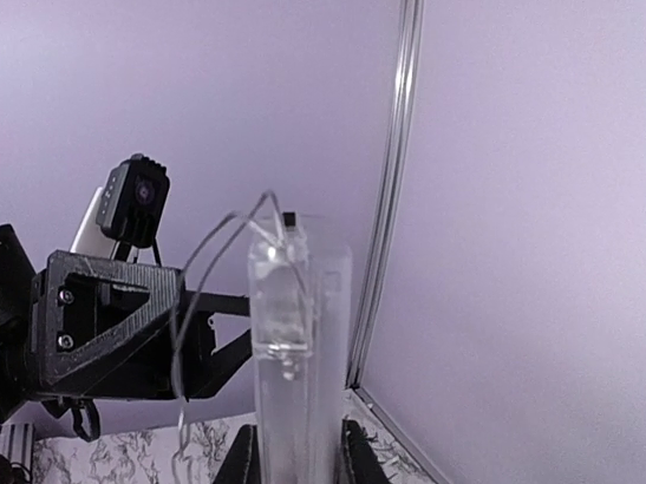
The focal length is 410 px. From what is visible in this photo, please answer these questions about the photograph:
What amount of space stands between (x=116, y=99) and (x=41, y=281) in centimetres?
44.6

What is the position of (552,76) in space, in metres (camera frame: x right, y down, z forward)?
(0.326, -0.229, 0.480)

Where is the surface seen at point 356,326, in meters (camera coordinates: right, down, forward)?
(0.076, 0.191, 0.910)

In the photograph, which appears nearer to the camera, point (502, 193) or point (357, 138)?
point (502, 193)

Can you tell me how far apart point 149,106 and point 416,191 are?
1.633 feet

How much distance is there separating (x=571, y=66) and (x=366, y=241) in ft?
1.73

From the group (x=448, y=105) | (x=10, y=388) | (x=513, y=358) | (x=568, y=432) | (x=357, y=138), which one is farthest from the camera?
(x=357, y=138)

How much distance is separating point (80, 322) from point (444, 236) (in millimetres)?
636

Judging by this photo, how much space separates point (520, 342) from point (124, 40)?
0.74 m

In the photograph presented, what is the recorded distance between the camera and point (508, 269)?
1.914 ft

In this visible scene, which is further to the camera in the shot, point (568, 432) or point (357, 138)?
point (357, 138)

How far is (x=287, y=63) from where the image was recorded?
631mm

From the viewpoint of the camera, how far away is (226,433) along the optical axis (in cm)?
72.6

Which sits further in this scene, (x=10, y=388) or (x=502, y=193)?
(x=502, y=193)

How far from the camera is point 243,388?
79.9 centimetres

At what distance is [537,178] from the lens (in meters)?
0.53

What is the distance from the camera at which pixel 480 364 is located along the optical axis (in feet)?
2.08

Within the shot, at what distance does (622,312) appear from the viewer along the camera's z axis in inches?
16.40

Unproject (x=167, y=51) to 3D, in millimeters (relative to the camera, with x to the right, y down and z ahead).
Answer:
(-228, -284, 528)

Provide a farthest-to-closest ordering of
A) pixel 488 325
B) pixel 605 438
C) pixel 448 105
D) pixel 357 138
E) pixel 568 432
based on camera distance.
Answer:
pixel 357 138, pixel 448 105, pixel 488 325, pixel 568 432, pixel 605 438

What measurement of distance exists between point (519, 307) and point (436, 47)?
47.3 cm

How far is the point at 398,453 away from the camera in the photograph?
0.73 m

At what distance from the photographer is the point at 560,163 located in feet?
1.61
